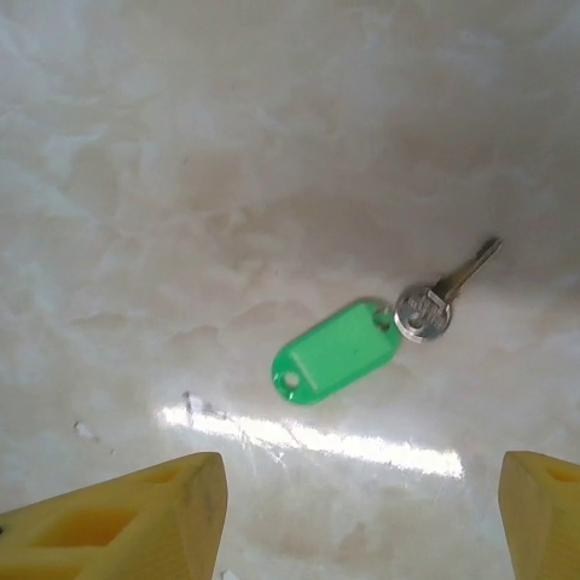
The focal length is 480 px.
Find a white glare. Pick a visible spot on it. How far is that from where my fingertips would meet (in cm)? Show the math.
Where the fingertips would meet: at (363, 474), depth ~ 9.3 cm
White glare: at (313, 439), depth ~ 16.9 cm
Forward = object depth - fingertip depth = 16.9 - 9.3 = 7.6 cm
Right of the fingertips ~ -1.7 cm
Down from the fingertips ~ 1.6 cm
Distance = sqrt(forward**2 + right**2 + down**2) = sqrt(7.6**2 + (-1.7)**2 + 1.6**2) = 8.0 cm
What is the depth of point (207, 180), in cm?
16.1
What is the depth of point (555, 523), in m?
0.07
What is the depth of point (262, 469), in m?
0.17
